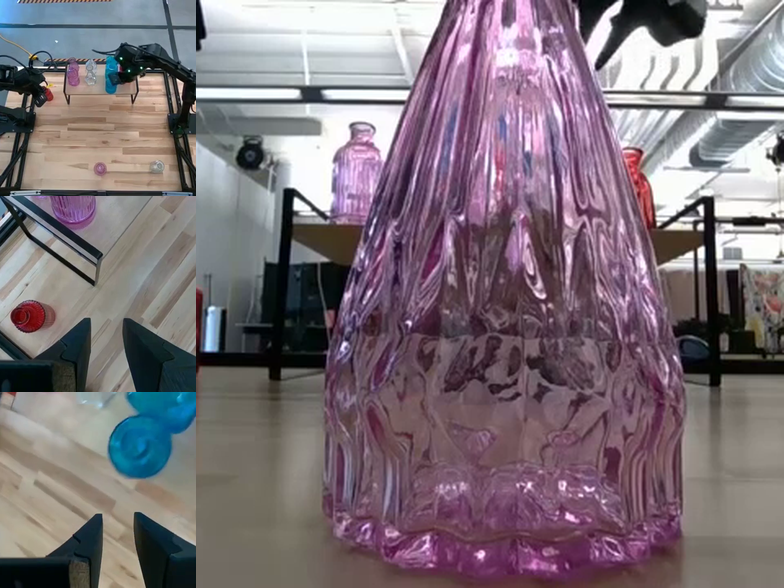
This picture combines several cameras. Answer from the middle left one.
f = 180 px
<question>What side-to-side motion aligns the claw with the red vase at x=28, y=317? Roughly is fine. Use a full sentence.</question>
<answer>Laterally, the red vase at x=28, y=317 lies away from the gripper tips by 12 cm to the left.</answer>
